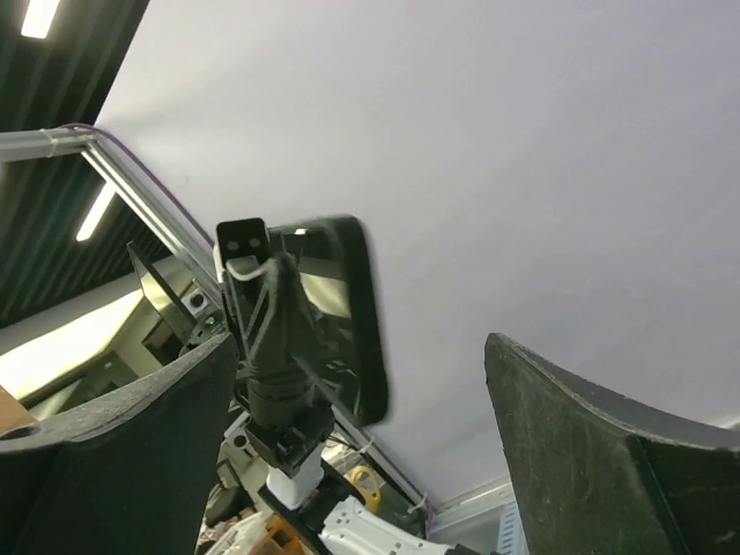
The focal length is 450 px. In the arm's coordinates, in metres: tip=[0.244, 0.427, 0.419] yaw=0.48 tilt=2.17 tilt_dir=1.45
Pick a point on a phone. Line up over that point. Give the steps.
Phone: pixel (353, 313)
Going straight down, the gripper lands at: (362, 341)
Gap right in the picture ≈ 0.004 m
Gap up in the picture ≈ -0.003 m
Picture right, in the arm's axes = (cos(yaw), sin(yaw)) = (cos(0.48), sin(0.48)) = (0.887, 0.462)
Picture up, in the arm's axes = (-sin(yaw), cos(yaw)) = (-0.462, 0.887)
Move = gap right × picture right + gap up × picture up = 0.004 × (0.887, 0.462) + (-0.003) × (-0.462, 0.887) = (0.005, -0.001) m
New position = tip + move = (0.244, 0.427) + (0.005, -0.001) = (0.249, 0.426) m
Distance to move = √(0.005² + (-0.001)²) = 0.005 m
Lined up already (within 0.02 m)? 0.005 < 0.02, so yes
